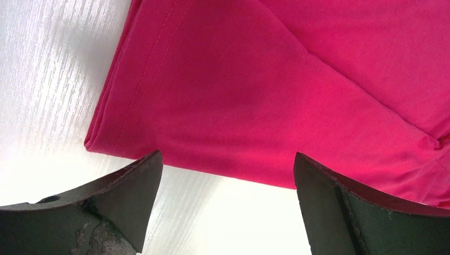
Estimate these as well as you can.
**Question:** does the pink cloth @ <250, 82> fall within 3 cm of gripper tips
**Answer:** no

